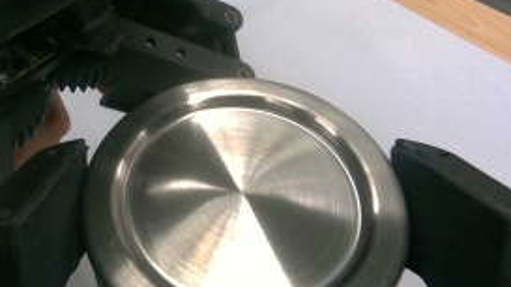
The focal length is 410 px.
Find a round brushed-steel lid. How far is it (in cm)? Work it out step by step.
Position in the image: (244, 211)
Edges: (85, 221), (405, 221)
Apparent span = 405 − 85 = 320 px
Physical span ≈ 6.5 cm
Depth = focal length × physical span ÷ apparent span = 410 × 6.5 ÷ 320 = 8.3 cm
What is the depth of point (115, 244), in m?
0.079
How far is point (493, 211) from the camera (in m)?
0.068
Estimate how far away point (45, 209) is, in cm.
7.1
